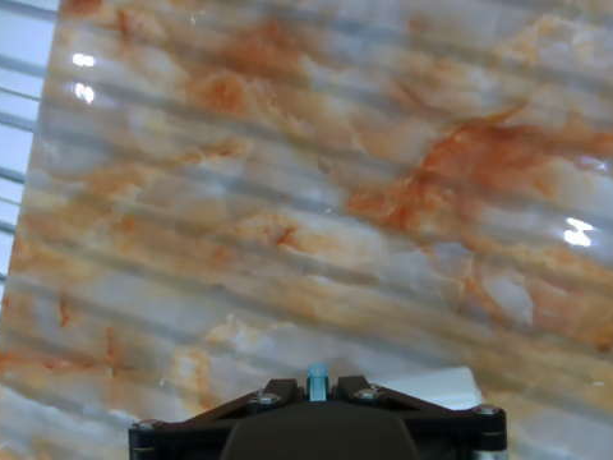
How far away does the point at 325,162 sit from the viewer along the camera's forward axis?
0.399m

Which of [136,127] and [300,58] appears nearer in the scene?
[300,58]

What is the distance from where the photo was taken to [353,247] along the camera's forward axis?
0.402 meters

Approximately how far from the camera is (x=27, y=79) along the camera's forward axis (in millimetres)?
436

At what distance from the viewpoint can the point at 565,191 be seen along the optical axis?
0.371 m

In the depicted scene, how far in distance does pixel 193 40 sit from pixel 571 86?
0.832ft

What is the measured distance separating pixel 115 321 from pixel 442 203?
259 mm

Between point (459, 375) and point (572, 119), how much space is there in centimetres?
18.5

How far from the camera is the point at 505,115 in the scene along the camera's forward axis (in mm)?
373

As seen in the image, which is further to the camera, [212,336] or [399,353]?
[212,336]

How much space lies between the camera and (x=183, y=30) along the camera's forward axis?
408 mm

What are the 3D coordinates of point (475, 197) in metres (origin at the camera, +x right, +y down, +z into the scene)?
(0.113, -0.022, 0.382)

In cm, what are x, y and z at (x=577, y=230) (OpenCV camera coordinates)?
(17.7, 0.0, 37.2)

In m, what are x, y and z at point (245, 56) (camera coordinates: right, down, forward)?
(-0.042, -0.119, 0.402)

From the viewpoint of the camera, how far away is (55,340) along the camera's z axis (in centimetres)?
45.5

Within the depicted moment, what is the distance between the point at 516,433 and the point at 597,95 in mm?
231

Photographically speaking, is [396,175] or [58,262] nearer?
[396,175]

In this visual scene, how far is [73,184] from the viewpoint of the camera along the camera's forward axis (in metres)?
0.438

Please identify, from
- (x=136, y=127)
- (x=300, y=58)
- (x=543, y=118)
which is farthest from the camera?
(x=136, y=127)

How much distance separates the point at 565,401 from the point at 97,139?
1.238ft

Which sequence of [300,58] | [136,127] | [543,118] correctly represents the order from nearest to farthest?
[543,118] → [300,58] → [136,127]

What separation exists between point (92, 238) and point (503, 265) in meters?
0.299

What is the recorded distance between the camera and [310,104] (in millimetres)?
397
